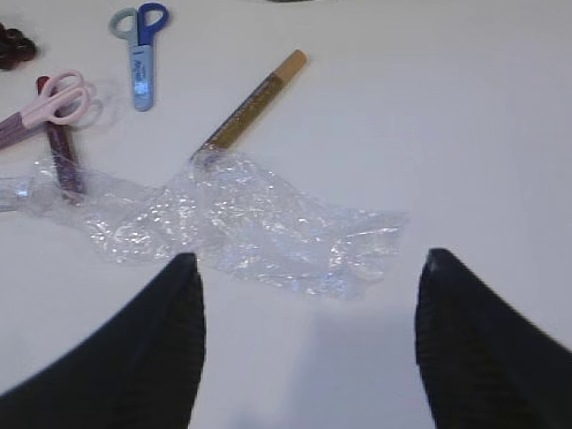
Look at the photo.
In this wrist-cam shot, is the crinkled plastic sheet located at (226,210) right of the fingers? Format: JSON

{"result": false}

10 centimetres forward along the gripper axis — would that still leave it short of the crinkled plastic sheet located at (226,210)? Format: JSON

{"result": true}

